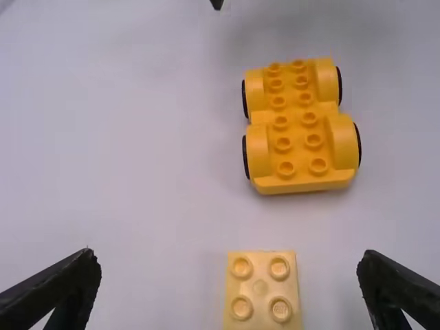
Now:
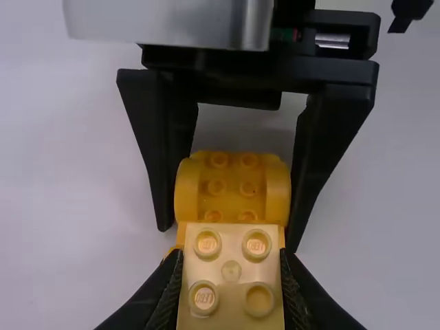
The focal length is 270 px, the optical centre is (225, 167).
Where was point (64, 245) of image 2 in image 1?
[139, 137]
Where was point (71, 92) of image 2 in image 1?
[145, 47]
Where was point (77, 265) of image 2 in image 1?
[148, 148]
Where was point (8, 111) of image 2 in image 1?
[102, 63]
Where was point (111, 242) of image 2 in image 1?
[172, 135]
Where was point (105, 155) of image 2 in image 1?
[168, 83]
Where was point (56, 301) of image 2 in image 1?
[134, 169]
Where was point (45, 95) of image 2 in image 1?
[127, 51]
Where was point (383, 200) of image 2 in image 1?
[396, 98]
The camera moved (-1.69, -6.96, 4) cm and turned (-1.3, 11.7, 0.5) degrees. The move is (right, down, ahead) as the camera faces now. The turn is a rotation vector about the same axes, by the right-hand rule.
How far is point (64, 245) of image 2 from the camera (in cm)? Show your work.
Match in image 1: (139, 137)
Lens distortion: small
Without the rotation = (139, 137) rotated by (1.3, -11.7, -0.5) degrees = (72, 129)
Shift in y = 129 - 245 = -116 px
Pixels from centre = 129 - 167 = -38 px
Depth = (focal length * move down - pixels from centre * move ahead) / shift = (270 * (-6.96) - (-38) * 4) / (-116) = (-1879.2 - (-152)) / (-116) = -1727.2 / (-116) = 14.9 cm
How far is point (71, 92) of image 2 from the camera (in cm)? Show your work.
Match in image 1: (145, 47)
Lens distortion: small
Without the rotation = (145, 47) rotated by (1.3, -11.7, -0.5) degrees = (78, 29)
Shift in y = 29 - 92 = -63 px
Pixels from centre = 29 - 167 = -138 px
Depth = (focal length * move down - pixels from centre * move ahead) / shift = (270 * (-6.96) - (-138) * 4) / (-63) = (-1879.2 - (-552)) / (-63) = -1327.2 / (-63) = 21.1 cm
